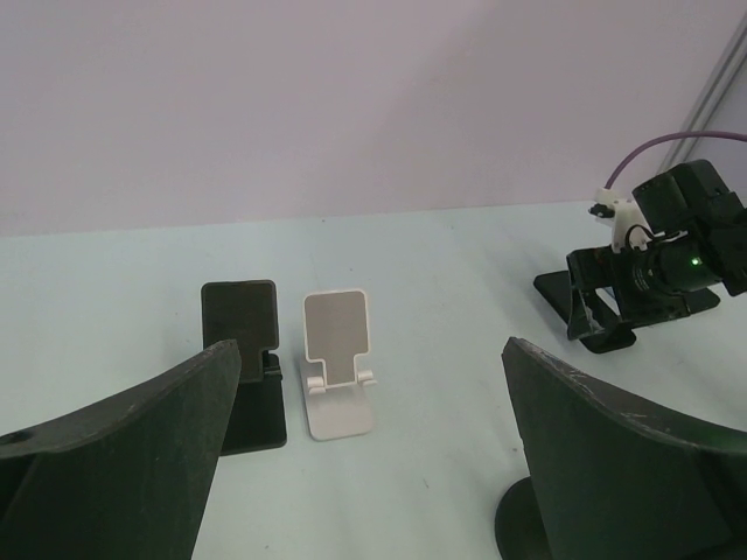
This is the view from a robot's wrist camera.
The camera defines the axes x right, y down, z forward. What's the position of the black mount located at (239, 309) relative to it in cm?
[-12.8, 2.4, 42.5]

